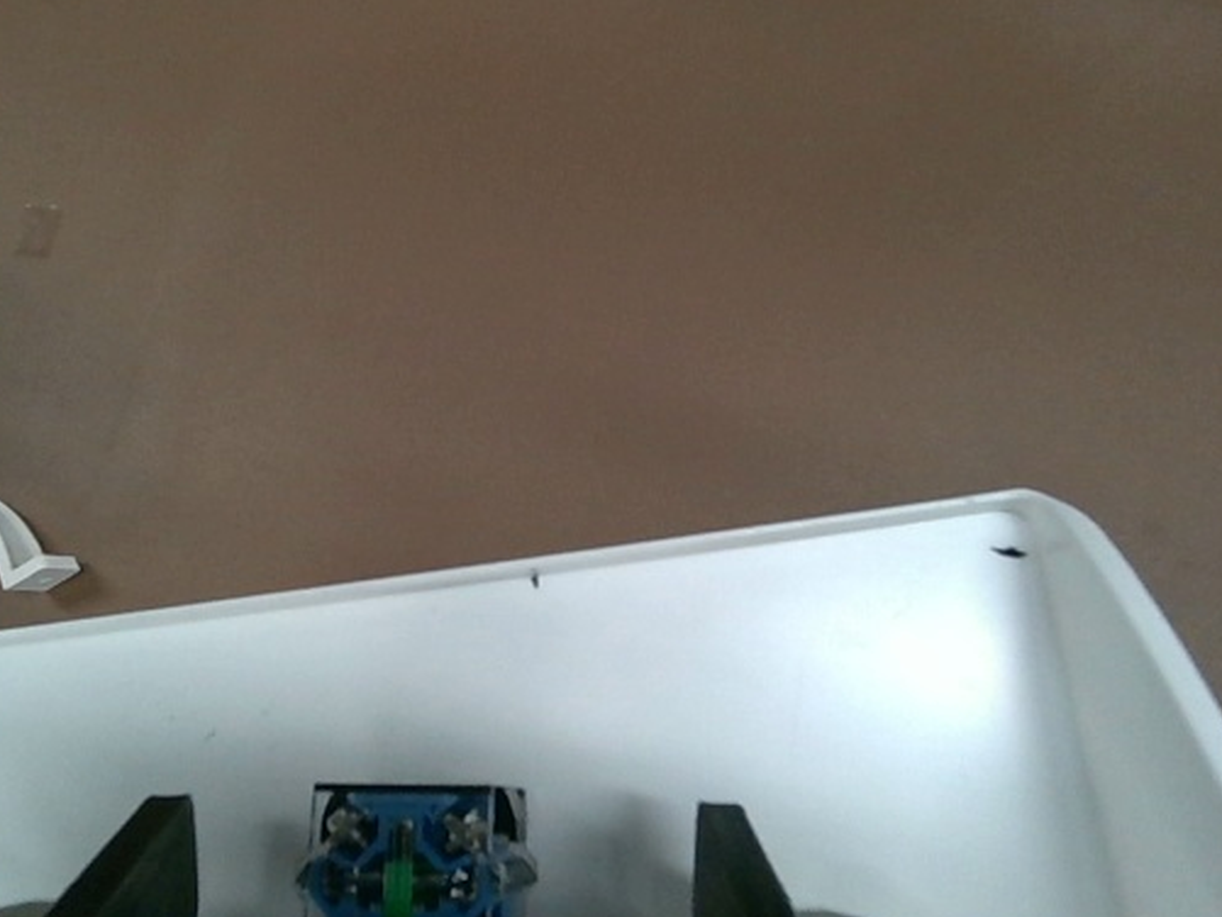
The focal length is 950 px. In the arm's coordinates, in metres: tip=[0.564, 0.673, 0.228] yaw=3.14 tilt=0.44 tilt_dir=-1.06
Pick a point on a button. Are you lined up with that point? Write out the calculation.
Button: pixel (415, 908)
Going straight down, the gripper lands at: (453, 830)
Error right in the picture ≈ -0.005 m
Error up in the picture ≈ -0.012 m
Picture right, in the arm's axes = (cos(yaw), sin(yaw)) = (cos(3.14), sin(3.14)) = (-1.000, 0.002)
Picture up, in the arm's axes = (-sin(yaw), cos(yaw)) = (-0.002, -1.000)
Move = error right × picture right + error up × picture up = -0.005 × (-1.000, 0.002) + (-0.012) × (-0.002, -1.000) = (0.005, 0.012) m
Target = tip + move = (0.564, 0.673) + (0.005, 0.012) = (0.569, 0.685) m
Length of the move = √(0.005² + 0.012²) = 0.013 m
Lined up (within 0.02 m)? 0.013 < 0.02, so yes
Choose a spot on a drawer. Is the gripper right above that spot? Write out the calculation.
Drawer: pixel (1096, 630)
Going straight down, the gripper lands at: (453, 830)
Error right in the picture ≈ 0.112 m
Error up in the picture ≈ 0.031 m
Picture right, in the arm's axes = (cos(yaw), sin(yaw)) = (cos(3.14), sin(3.14)) = (-1.000, 0.002)
Picture up, in the arm's axes = (-sin(yaw), cos(yaw)) = (-0.002, -1.000)
Move = error right × picture right + error up × picture up = 0.112 × (-1.000, 0.002) + 0.031 × (-0.002, -1.000) = (-0.112, -0.031) m
Target = tip + move = (0.564, 0.673) + (-0.112, -0.031) = (0.452, 0.642) m
Length of the move = √((-0.112)² + (-0.031)²) = 0.116 m
Lined up (within 0.02 m)? 0.116 ≥ 0.02, so no
